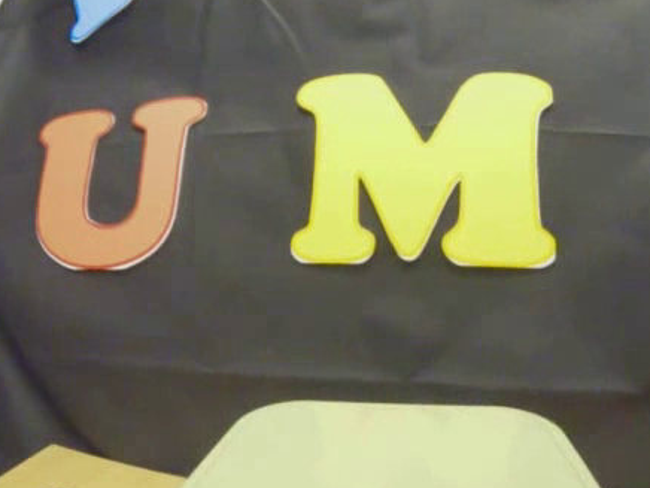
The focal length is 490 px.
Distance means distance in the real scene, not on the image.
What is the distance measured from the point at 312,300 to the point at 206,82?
412mm

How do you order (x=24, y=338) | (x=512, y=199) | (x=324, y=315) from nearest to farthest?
(x=512, y=199) < (x=324, y=315) < (x=24, y=338)

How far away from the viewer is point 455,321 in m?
0.589

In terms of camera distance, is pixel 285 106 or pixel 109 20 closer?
pixel 285 106

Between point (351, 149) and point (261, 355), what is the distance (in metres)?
0.341

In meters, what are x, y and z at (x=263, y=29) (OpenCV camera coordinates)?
(-0.107, -0.385, 0.670)

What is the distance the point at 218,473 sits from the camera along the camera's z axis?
20.7 centimetres

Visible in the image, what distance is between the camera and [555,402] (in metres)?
0.532

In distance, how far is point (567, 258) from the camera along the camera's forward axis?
543 millimetres

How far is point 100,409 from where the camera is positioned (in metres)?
0.674

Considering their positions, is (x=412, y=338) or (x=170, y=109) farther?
(x=170, y=109)

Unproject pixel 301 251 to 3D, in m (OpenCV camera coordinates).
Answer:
(-0.031, 0.011, 0.643)

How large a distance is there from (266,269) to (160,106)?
0.345m

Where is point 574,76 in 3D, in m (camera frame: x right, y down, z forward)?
(0.323, -0.274, 0.545)

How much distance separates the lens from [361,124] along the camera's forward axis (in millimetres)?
632

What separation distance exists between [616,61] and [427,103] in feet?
0.920

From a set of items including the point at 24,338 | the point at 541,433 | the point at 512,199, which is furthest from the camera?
the point at 24,338

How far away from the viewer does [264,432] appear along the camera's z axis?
0.258m

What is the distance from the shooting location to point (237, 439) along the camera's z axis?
0.810ft

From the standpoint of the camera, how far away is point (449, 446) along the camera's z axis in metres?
0.233

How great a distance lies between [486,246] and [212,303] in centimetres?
38.2

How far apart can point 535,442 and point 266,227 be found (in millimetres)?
492

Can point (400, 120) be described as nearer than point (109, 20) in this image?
Yes
